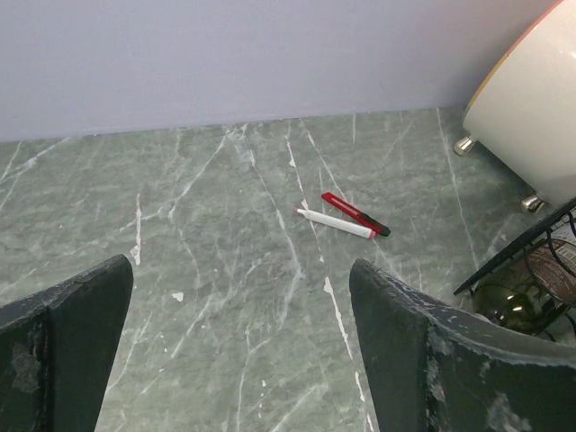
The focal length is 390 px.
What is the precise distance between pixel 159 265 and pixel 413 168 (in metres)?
0.392

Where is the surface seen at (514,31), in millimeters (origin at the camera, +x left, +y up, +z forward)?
(-328, 269, 591)

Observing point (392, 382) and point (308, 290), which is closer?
point (392, 382)

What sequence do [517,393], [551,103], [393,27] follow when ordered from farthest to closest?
[393,27] → [551,103] → [517,393]

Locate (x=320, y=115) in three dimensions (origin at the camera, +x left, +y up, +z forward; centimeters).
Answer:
(-5.1, 16.2, 63.6)

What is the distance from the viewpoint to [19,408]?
0.240 feet

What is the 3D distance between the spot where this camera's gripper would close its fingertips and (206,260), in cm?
33.4

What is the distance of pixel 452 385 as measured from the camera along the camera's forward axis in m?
0.075

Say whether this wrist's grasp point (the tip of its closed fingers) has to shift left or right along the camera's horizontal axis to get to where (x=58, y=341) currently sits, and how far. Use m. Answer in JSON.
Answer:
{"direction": "left", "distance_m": 0.036}

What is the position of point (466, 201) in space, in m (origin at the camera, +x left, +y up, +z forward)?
(-0.254, 0.021, 0.578)

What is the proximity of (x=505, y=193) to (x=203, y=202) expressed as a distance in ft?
1.441

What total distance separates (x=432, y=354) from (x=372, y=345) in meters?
0.042

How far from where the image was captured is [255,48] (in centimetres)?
51.4

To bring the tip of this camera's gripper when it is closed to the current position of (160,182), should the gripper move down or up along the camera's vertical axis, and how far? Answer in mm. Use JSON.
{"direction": "up", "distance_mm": 65}

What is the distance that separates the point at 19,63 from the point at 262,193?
34.6 cm

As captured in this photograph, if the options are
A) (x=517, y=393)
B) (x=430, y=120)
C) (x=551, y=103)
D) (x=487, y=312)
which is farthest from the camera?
(x=430, y=120)

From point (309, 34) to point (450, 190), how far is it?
298 mm

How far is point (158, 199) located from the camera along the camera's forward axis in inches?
19.97

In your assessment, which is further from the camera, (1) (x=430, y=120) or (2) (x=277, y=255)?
(1) (x=430, y=120)

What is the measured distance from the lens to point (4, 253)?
43.7 cm

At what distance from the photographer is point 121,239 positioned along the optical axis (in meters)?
0.469

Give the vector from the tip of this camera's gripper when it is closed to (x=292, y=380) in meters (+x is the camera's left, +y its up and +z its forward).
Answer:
(-0.023, -0.156, 0.264)

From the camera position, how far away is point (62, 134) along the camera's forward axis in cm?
54.4

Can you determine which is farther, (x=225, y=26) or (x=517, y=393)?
(x=225, y=26)

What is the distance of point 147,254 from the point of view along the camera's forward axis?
0.464 meters

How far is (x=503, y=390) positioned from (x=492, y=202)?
1.922 ft

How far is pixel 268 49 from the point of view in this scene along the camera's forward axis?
519 millimetres
